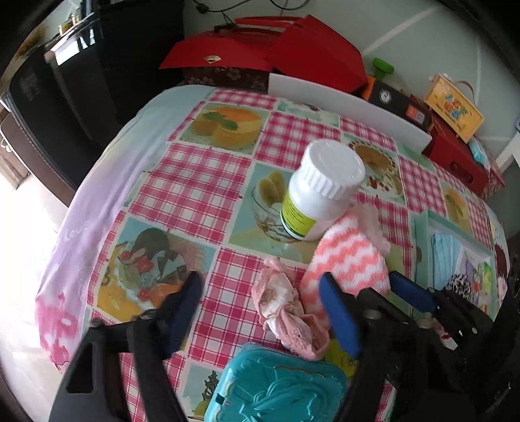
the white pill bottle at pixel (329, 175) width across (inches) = 2
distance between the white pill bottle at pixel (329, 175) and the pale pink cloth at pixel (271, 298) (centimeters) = 10
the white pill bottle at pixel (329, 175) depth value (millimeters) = 128
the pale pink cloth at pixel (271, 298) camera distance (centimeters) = 15
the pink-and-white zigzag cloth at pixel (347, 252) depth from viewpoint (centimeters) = 16
